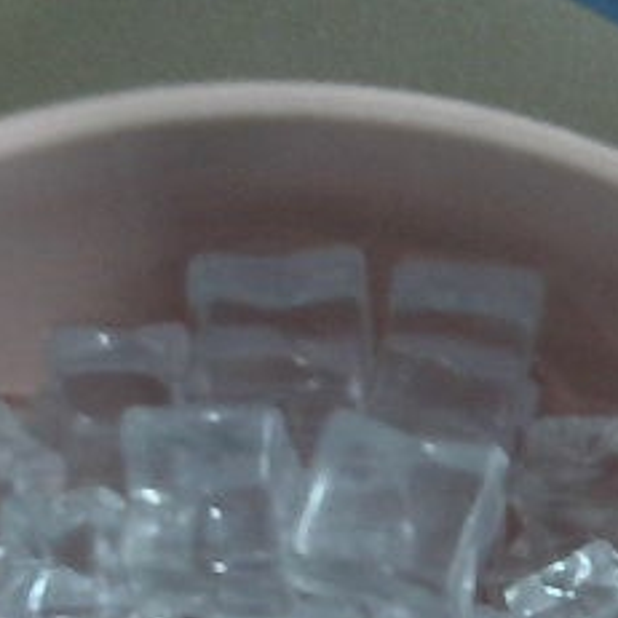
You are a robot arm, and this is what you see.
Is the ice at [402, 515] closest to the left or right edge of the photo?
right
Suppose the planner mirrors the frame horizontally. Which side, left or right, holds the ice?
left
